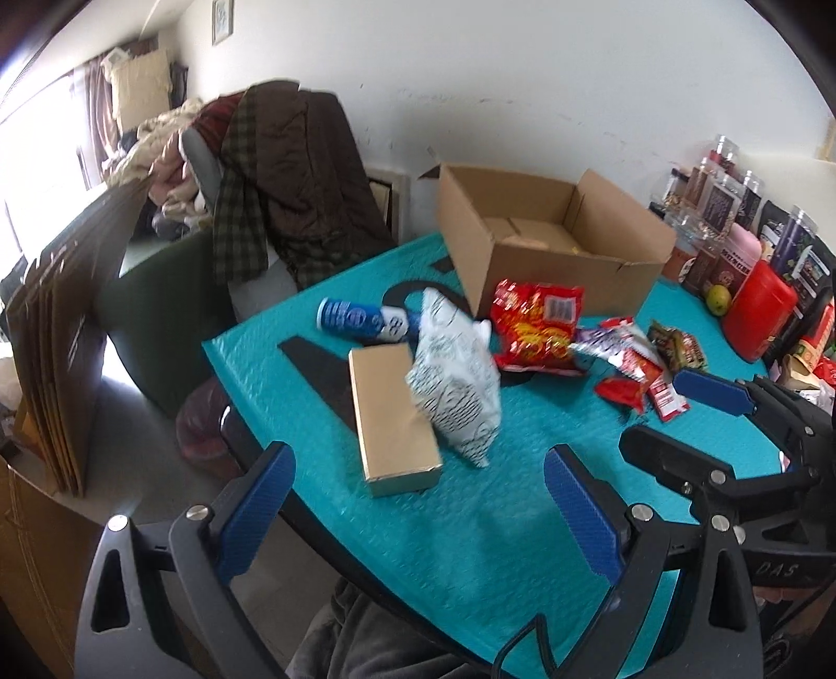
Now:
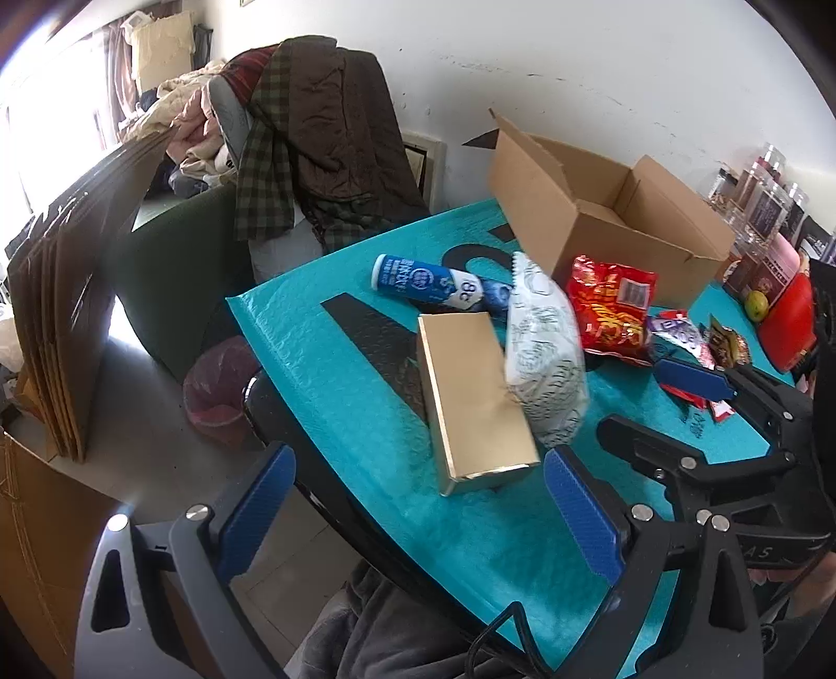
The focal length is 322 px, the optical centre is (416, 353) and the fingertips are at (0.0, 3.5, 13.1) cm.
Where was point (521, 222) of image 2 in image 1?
[457, 254]
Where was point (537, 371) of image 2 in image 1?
[431, 390]
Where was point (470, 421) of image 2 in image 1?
[386, 434]
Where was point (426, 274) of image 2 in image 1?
[360, 314]
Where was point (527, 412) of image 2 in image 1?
[436, 425]
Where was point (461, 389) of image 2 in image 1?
[381, 408]
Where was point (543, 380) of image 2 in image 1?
[440, 398]
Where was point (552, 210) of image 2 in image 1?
[476, 243]
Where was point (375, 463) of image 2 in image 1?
[318, 472]
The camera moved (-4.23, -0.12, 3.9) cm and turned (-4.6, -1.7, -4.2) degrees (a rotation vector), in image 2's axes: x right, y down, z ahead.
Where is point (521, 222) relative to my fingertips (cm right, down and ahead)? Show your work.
In image 1: (457, 254)
Lens distortion: too large to triangulate
Estimated depth ≈ 30.3 cm
Right of the camera ≈ 10.9 cm
Down from the camera ≈ -13.7 cm
From the fingertips = (right, down, depth) - fingertips = (10.9, -13.7, 30.3) - (0.0, 3.5, 13.1) = (10.9, -17.2, 17.2) cm
Would the fingertips close on that exact spot? no
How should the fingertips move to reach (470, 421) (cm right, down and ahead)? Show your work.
In image 1: (386, 434)
Lens distortion: small
With the camera's turn undone = (386, 434) rotated by (4.6, 1.7, 4.2) degrees = (391, 405)
Parallax in x = 391 - 470 = -79 px
Pixels from centre = 391 - 416 = -25 px
Depth = (focal length · move right - pixels from centre · move ahead) / parallax = (322 · (-4.23) - (-25) · 3.9) / (-79) = (-1362.06 - (-97.5)) / (-79) = -1264.56 / (-79) = 16.0 cm
Right of the camera = (x - centre x) · depth / focal length = (470 - 416) · 16.0 / 322 = 2.7 cm
Down from the camera = (y - centre y) · depth / focal length = (421 - 353) · 16.0 / 322 = 3.4 cm
From the fingertips = (right, down, depth) - fingertips = (2.7, 3.4, 16.0) - (0.0, 3.5, 13.1) = (2.7, -0.1, 2.9) cm
Would the fingertips close on that exact spot? no
